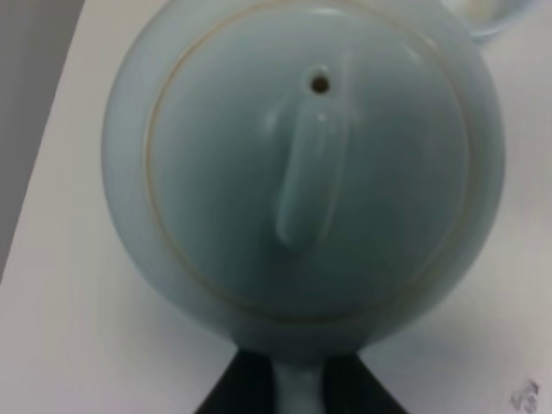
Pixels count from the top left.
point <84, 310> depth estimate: 277 mm
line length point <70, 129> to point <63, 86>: 25 mm
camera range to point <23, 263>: 291 mm
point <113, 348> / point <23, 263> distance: 73 mm
